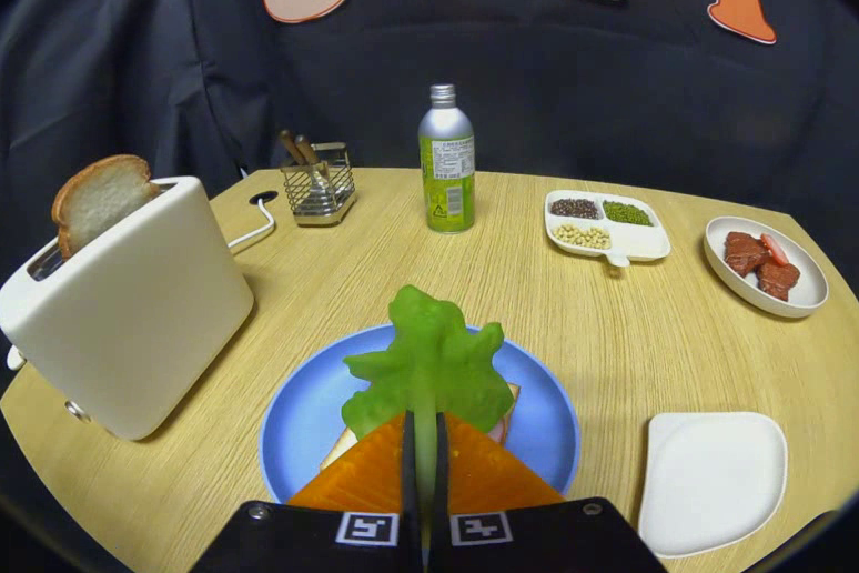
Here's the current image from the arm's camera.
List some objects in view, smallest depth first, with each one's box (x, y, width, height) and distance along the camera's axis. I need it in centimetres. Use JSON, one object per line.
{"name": "blue plate", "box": [260, 324, 319, 179], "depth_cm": 22.0}
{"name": "green bottle", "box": [418, 84, 57, 149], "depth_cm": 37.7}
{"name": "white divided tray", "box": [543, 190, 127, 77], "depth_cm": 39.2}
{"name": "metal wire basket", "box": [281, 142, 75, 83], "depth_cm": 47.8}

